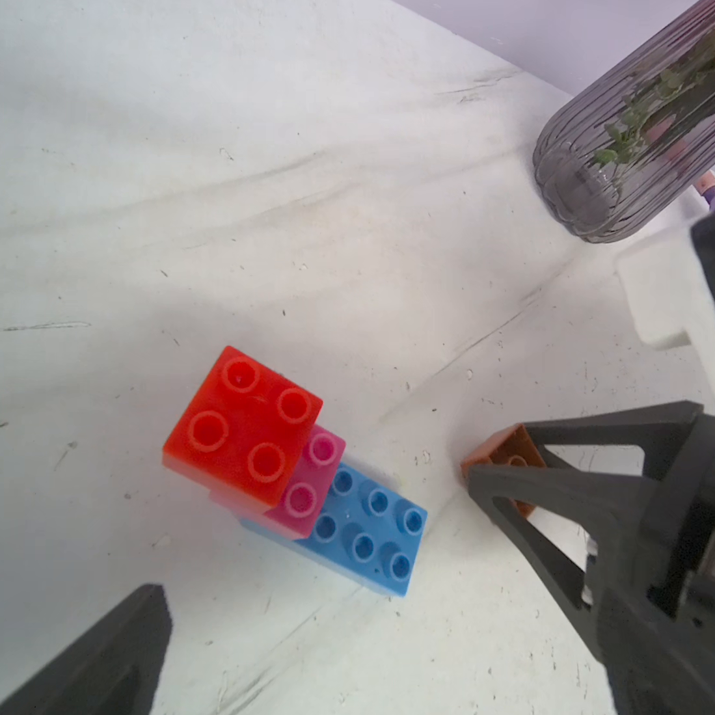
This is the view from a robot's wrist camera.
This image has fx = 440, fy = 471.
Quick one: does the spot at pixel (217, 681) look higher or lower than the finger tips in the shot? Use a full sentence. In the shot, the spot at pixel (217, 681) appears lower than the finger tips.
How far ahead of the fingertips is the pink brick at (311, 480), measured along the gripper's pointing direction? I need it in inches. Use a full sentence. Measured along the approach axis, the fingertips are short of the pink brick at (311, 480) by 1.8 inches.
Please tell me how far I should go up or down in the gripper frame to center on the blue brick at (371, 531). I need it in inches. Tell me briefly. It's 1.6 inches down.
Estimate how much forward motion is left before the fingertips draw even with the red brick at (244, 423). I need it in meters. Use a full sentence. Projected onto the approach axis, the distance from the fingertips to the red brick at (244, 423) comes to 0.036 meters.
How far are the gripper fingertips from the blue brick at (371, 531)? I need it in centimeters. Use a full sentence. The blue brick at (371, 531) sits 7.1 centimeters from the gripper's fingertips.
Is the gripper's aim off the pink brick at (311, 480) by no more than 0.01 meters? no
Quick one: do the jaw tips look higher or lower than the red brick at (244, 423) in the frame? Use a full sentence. In the frame, the jaw tips appear lower than the red brick at (244, 423).
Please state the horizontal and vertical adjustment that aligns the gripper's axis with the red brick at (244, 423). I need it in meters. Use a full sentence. It's 0.039 meters to the left and 0.021 meters up in the gripper's frame.
